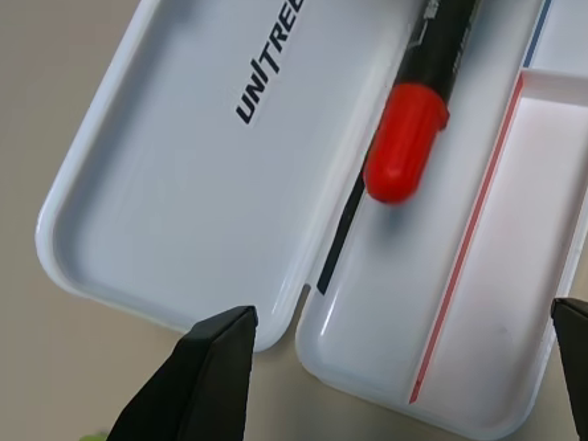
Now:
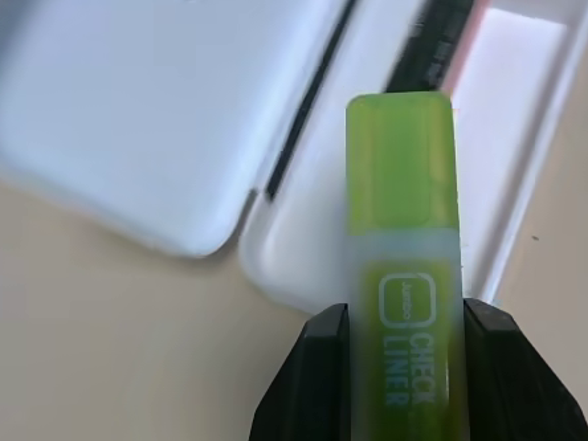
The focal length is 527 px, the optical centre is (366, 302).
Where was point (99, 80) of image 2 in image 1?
[170, 207]
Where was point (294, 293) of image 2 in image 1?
[348, 381]
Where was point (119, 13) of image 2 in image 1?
[186, 149]
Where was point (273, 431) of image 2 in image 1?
on the gripper
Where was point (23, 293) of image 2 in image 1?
[103, 385]
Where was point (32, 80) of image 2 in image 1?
[114, 216]
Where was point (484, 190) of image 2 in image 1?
[527, 273]
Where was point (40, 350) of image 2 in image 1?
out of view
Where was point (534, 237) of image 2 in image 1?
hidden
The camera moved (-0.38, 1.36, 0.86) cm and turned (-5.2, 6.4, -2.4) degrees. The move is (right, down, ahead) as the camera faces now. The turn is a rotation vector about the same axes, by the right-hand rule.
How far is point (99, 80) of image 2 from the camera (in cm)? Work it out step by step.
Match in image 1: (170, 207)
Lens distortion: small
With the camera's turn undone = (170, 207) rotated by (5.2, -6.4, 2.4) degrees = (100, 140)
Shift in y = 140 - 80 = 60 px
Pixels from centre = 140 - 302 = -162 px
Depth = (focal length · move down - pixels from centre · move ahead) / shift = (527 · 1.36 - (-162) · 0.86) / 60 = (716.72 - (-139.32)) / 60 = 856.04 / 60 = 14.3 cm
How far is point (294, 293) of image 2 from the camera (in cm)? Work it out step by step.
Match in image 1: (348, 381)
Lens distortion: small
With the camera's turn undone = (348, 381) rotated by (5.2, -6.4, 2.4) degrees = (287, 331)
Shift in y = 331 - 293 = 38 px
Pixels from centre = 331 - 302 = 29 px
Depth = (focal length · move down - pixels from centre · move ahead) / shift = (527 · 1.36 - 29 · 0.86) / 38 = (716.72 - 24.94) / 38 = 691.78 / 38 = 18.2 cm
